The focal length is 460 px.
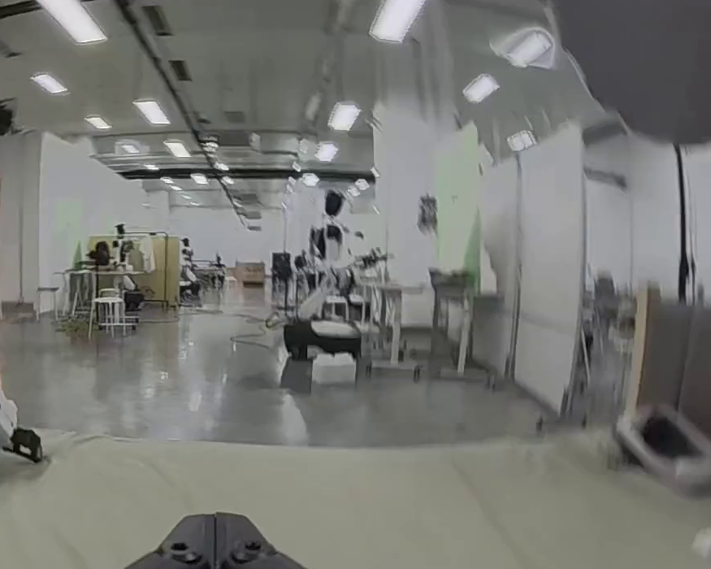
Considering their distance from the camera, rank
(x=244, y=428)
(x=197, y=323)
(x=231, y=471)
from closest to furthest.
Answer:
(x=231, y=471) < (x=244, y=428) < (x=197, y=323)

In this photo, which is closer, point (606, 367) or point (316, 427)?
point (316, 427)

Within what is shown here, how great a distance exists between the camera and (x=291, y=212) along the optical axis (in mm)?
6831

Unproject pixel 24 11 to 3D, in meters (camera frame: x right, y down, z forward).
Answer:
(-3.160, -3.014, 3.409)

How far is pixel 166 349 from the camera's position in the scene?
14.005ft

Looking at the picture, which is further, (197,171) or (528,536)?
(197,171)

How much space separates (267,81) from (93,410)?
5.983 m

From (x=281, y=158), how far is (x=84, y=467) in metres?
6.893

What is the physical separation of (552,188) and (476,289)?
1.164 m

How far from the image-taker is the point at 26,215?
551.3cm

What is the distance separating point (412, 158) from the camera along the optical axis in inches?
241.27

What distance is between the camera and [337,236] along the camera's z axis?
4191 millimetres

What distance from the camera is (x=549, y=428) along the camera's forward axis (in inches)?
102.58

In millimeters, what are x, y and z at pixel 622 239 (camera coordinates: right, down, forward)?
(4937, -869, 7766)

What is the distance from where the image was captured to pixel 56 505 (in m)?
0.542

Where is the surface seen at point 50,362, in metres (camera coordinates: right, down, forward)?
(-2.662, 0.677, 3.406)

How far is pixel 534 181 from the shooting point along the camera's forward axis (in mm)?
3367

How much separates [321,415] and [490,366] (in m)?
2.000

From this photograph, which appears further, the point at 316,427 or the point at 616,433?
the point at 316,427

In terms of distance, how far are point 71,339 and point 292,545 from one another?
484.9cm

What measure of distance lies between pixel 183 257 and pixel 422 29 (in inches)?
186.72

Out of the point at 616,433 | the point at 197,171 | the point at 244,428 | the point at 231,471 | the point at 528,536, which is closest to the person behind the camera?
the point at 528,536

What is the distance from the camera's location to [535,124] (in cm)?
709.1
